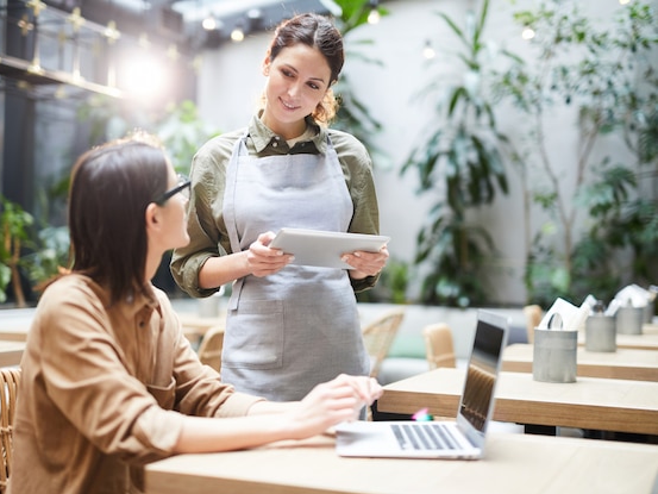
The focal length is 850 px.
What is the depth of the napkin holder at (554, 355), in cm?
235.8
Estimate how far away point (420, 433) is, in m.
1.510
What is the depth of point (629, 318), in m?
4.246
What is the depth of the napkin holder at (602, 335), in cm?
327.9
